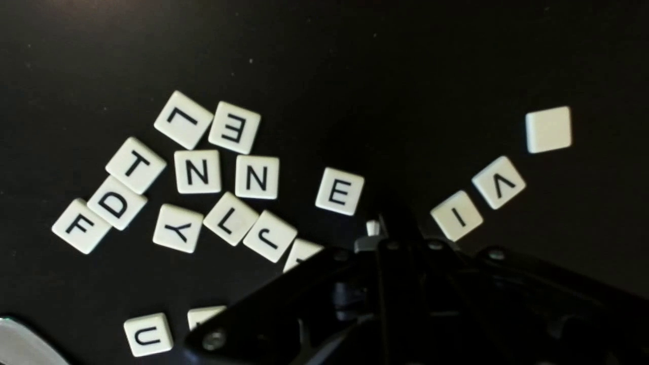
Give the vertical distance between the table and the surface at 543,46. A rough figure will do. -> 0 cm
